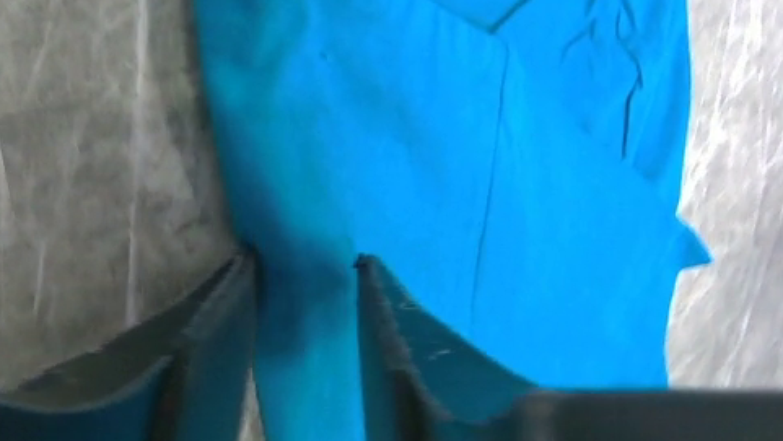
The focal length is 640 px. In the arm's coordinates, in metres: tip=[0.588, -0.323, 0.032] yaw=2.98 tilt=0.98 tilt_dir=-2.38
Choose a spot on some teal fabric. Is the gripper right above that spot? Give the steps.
Teal fabric: pixel (466, 119)
Going straight down, the gripper lands at: (287, 260)
Offset right in the picture: about 0.065 m
Offset up in the picture: about 0.032 m
Picture right, in the arm's axes = (cos(yaw), sin(yaw)) = (cos(2.98), sin(2.98)) = (-0.987, 0.161)
Picture up, in the arm's axes = (-sin(yaw), cos(yaw)) = (-0.161, -0.987)
Move = offset right * picture right + offset up * picture up = 0.065 * (-0.987, 0.161) + 0.032 * (-0.161, -0.987) = (-0.069, -0.021) m
New position = tip + move = (0.588, -0.323) + (-0.069, -0.021) = (0.519, -0.344) m
Distance to move = sqrt((-0.069)^2 + (-0.021)^2) = 0.072 m
Lined up (within 0.02 m)? 0.072 >= 0.02, so no
